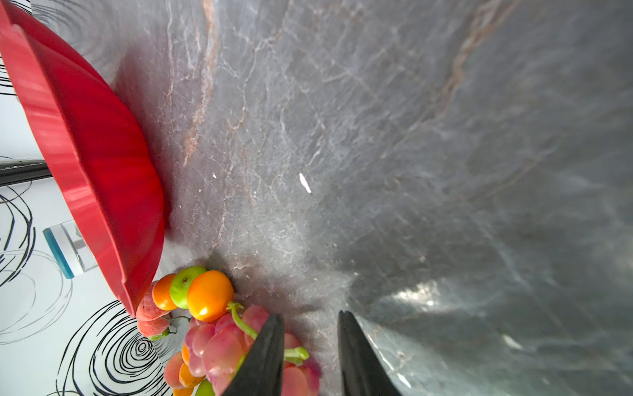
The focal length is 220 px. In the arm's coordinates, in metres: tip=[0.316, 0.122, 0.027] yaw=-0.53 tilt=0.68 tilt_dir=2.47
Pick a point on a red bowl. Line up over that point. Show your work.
Red bowl: pixel (84, 127)
Spot straight below the gripper: (329, 296)
Offset right in the picture ≈ -0.140 m
Offset up in the picture ≈ 0.069 m
Picture right, in the arm's axes = (cos(yaw), sin(yaw)) = (cos(-0.53), sin(-0.53)) = (0.863, -0.506)
Picture up, in the arm's axes = (-sin(yaw), cos(yaw)) = (0.506, 0.863)
Move = offset right × picture right + offset up × picture up = -0.140 × (0.863, -0.506) + 0.069 × (0.506, 0.863) = (-0.086, 0.130) m
Target = tip + move = (0.316, 0.122) + (-0.086, 0.130) = (0.230, 0.252) m
Length of the move = √((-0.086)² + 0.130²) = 0.156 m
Lined up before moving (within 0.02 m)? 0.156 ≥ 0.02, so no
